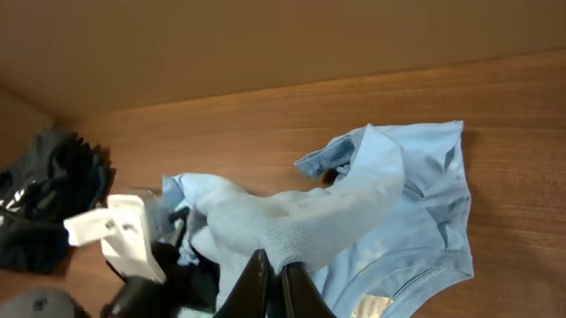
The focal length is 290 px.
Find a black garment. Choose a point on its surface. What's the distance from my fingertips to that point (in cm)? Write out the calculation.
Where the fingertips would meet: at (279, 263), depth ~ 9.5 cm
Black garment: at (49, 185), depth ~ 54.7 cm
Forward = object depth - fingertip depth = 54.7 - 9.5 = 45.2 cm
Right of the fingertips ~ -44.4 cm
Down from the fingertips ~ 1.7 cm
Total distance = sqrt(forward**2 + right**2 + down**2) = sqrt(45.2**2 + (-44.4)**2 + 1.7**2) = 63.4 cm
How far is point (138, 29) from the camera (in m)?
0.475
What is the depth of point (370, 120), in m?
0.428
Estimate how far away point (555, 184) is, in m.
0.300
